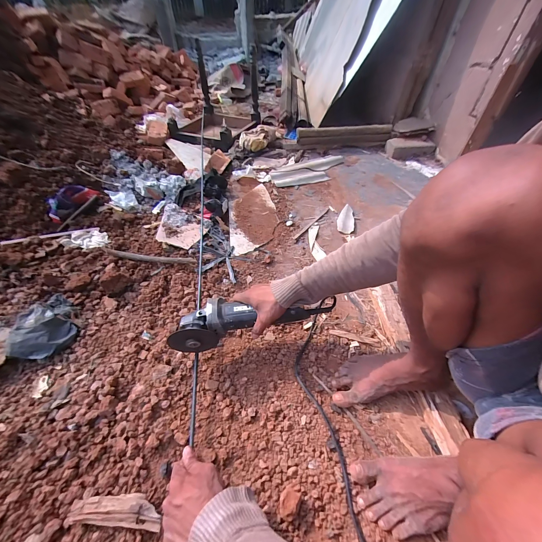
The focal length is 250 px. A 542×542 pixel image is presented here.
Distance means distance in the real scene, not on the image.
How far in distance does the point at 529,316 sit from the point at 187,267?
70.6 cm

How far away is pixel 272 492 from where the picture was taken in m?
0.42

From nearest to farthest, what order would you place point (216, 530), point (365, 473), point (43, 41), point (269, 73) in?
point (216, 530) < point (365, 473) < point (43, 41) < point (269, 73)

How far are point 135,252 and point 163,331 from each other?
11.93 inches

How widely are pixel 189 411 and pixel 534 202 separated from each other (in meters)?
0.57

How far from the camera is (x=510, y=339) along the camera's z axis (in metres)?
0.25

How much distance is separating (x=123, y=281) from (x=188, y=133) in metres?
0.94

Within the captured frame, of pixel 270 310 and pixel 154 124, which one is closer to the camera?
pixel 270 310

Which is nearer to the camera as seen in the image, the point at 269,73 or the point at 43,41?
the point at 43,41

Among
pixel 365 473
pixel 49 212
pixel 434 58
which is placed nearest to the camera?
pixel 365 473

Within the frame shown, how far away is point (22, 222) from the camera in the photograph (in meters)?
0.76

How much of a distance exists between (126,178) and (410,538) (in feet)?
4.06

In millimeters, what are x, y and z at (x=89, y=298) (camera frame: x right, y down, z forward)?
(-483, 74, 663)

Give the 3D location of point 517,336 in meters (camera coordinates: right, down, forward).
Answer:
(0.244, 0.065, 0.247)

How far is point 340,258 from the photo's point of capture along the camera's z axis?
452 millimetres

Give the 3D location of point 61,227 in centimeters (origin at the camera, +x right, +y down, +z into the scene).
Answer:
(-67.0, -13.9, 79.6)

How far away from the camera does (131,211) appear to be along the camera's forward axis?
35.52 inches

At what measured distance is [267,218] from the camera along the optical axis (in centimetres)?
92.9

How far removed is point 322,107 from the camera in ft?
4.51

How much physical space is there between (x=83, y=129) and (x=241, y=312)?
45.89 inches

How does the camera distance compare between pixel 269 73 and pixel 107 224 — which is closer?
pixel 107 224

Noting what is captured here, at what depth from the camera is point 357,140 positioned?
1.26m

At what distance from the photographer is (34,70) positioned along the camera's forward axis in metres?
1.29
